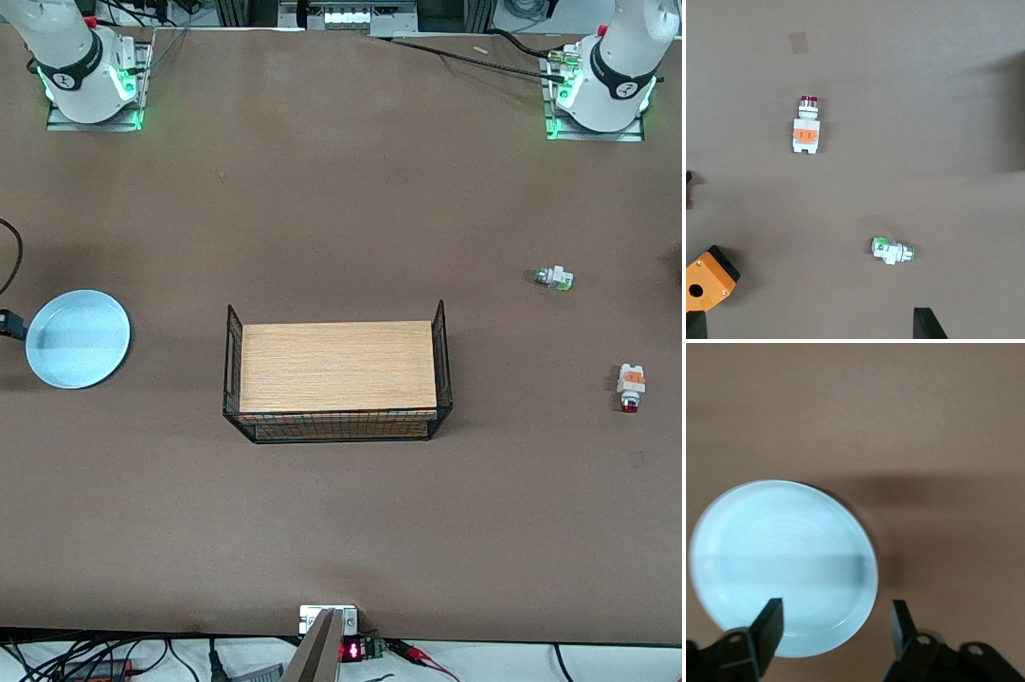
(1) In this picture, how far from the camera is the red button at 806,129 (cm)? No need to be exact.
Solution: The camera sees the red button at 806,129 at a depth of 51 centimetres.
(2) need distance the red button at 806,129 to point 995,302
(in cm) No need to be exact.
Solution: The estimated distance from point 995,302 to the red button at 806,129 is 43 centimetres.
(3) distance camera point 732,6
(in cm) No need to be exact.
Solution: The camera sees point 732,6 at a depth of 50 centimetres.
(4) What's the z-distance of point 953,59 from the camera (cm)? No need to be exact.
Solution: Seen from the camera, point 953,59 lies at a depth of 53 centimetres.
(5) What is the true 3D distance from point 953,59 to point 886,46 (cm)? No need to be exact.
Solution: Straight-line distance, point 953,59 to point 886,46: 10 centimetres.
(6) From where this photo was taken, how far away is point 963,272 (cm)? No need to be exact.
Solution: The depth at point 963,272 is 59 centimetres.
